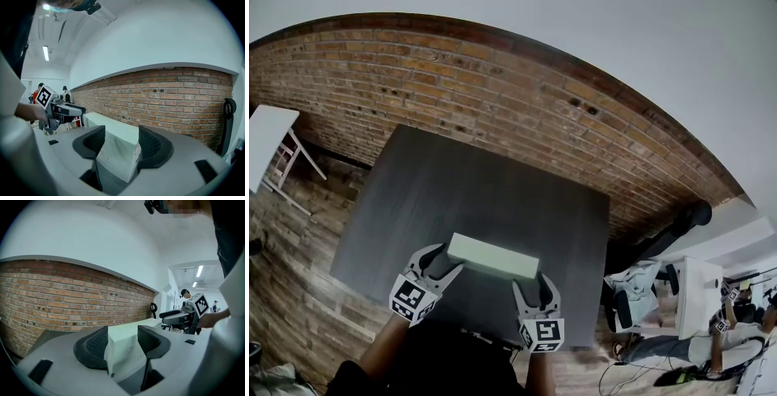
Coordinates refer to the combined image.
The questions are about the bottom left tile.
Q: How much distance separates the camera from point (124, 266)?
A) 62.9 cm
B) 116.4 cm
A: A
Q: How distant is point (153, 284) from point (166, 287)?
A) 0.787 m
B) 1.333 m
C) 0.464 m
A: C
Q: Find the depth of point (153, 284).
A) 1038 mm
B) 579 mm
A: A
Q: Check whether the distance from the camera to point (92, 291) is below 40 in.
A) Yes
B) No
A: A
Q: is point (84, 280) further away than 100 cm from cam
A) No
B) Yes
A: A
